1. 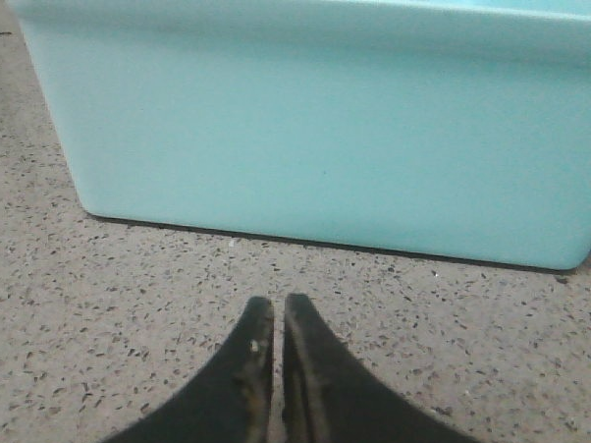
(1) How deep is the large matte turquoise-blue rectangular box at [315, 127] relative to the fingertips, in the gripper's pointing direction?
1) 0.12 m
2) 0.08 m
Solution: 2
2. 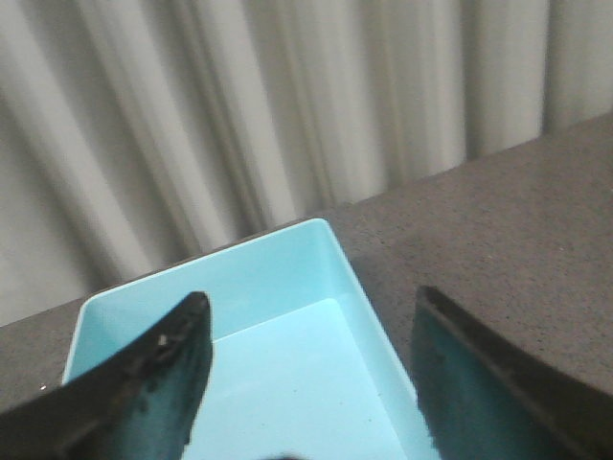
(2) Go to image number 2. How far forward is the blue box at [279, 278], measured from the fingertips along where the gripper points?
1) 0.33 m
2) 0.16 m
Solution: 1
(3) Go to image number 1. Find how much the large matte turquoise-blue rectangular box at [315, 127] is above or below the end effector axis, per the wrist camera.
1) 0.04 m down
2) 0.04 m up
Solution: 2
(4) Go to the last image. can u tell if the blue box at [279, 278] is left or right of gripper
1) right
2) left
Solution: 2
